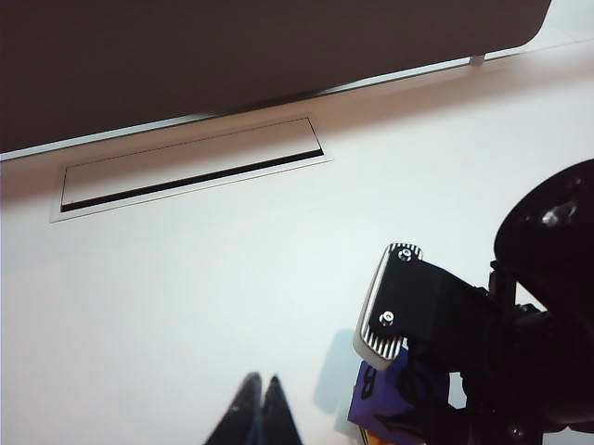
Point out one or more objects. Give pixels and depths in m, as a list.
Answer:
- purple block (384, 398): 0.306 m

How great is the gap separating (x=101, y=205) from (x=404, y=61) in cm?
51.6

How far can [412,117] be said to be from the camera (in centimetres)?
67.2

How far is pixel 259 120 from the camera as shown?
0.692 meters

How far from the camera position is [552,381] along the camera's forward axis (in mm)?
217

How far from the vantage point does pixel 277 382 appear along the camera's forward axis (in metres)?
0.421

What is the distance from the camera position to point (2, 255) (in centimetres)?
54.7

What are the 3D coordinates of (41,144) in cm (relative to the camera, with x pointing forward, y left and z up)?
(64.0, 39.8, 12.0)

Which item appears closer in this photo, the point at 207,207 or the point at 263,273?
the point at 263,273

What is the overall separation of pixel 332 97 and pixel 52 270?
49.2cm

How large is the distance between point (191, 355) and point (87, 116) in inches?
15.74

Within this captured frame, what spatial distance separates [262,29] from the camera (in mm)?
584

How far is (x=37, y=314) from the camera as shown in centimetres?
48.8

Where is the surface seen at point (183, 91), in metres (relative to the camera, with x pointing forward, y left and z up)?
(0.630, 0.181, 0.198)

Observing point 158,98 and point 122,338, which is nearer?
point 122,338

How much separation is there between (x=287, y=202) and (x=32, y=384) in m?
0.350

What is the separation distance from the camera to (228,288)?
49.3cm

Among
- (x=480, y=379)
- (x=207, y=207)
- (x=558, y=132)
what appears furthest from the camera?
(x=558, y=132)
